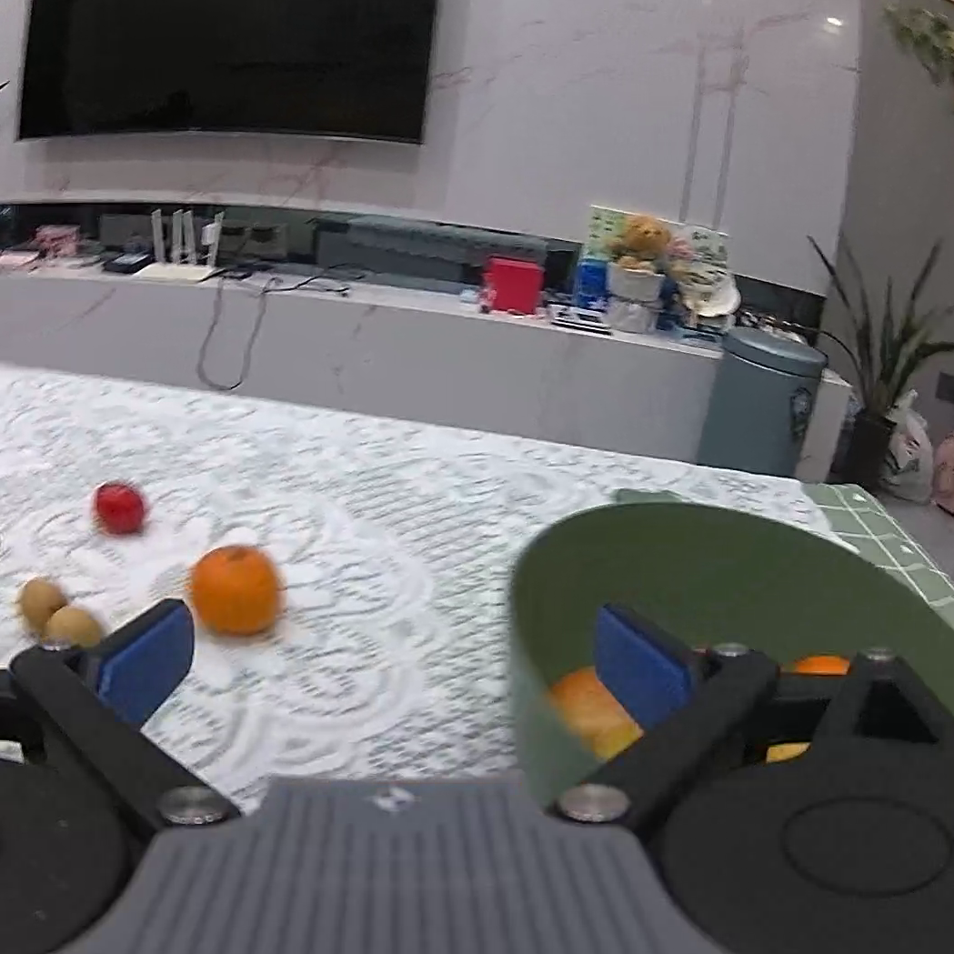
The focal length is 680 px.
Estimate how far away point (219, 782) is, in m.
0.223
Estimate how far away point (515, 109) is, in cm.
159.7
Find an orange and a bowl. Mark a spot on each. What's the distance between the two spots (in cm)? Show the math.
Orange: at (235, 590), depth ≈ 29.2 cm
Bowl: at (725, 563), depth ≈ 28.8 cm
Offset in the image plane ≈ 22.4 cm
Depth offset = 29.2 − 28.8 = 0.4 cm
Total distance = √(offset in the image plane² + depth offset²) = √(22.4² + 0.4²) = 22.4 cm
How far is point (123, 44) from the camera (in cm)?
153.5
